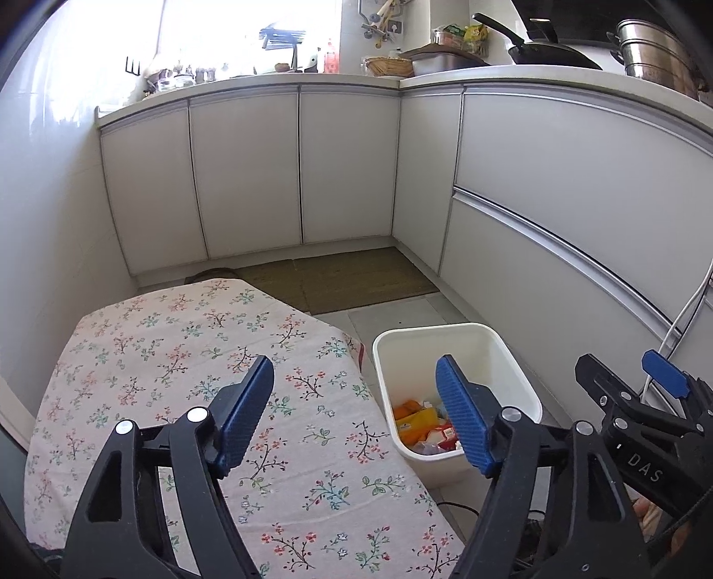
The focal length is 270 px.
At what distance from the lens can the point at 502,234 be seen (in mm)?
612

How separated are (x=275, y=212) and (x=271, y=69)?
76.6cm

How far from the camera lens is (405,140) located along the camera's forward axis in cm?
95.2

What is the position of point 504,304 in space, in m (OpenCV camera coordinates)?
(0.388, 0.036, 0.648)

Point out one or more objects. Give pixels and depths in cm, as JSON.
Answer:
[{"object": "brown floor mat", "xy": [352, 276], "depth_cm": 107.8}, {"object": "trash", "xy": [423, 427], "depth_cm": 48.8}, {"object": "floral tablecloth", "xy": [187, 356], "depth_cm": 36.6}, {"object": "white plastic bin", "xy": [450, 334], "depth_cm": 45.2}]

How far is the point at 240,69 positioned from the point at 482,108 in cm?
132.3

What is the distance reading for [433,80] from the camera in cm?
66.3

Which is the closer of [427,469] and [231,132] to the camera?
[427,469]

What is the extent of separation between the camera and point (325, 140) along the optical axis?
0.91 m

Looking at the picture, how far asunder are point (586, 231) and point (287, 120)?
96.2 centimetres

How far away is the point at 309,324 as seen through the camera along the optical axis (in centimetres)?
45.1

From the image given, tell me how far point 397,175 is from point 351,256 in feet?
1.34

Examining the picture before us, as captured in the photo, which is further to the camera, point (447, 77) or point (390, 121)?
point (390, 121)

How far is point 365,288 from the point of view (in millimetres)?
1016

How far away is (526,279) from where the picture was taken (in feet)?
1.84

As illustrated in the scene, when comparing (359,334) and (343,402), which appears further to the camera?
(359,334)

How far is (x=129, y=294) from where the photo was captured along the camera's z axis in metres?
0.88

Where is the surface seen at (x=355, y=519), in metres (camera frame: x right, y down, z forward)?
(-0.001, 0.226, 0.202)
